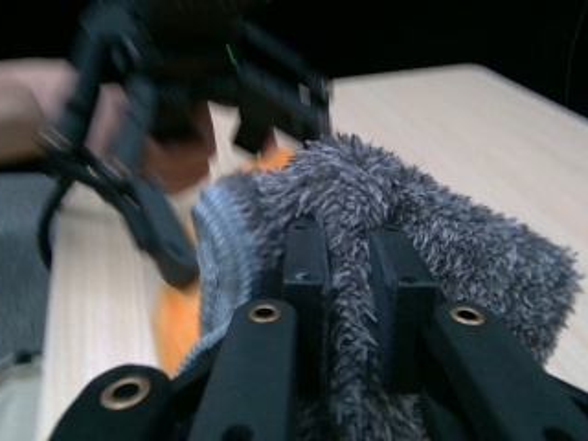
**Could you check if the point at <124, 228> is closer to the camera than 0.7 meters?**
Yes

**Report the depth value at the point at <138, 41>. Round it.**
0.16 meters

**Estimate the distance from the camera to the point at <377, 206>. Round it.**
0.10 meters

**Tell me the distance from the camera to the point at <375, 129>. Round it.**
0.47 meters

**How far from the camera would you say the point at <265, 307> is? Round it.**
0.07 meters

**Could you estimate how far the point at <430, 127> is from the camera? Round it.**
0.48 meters

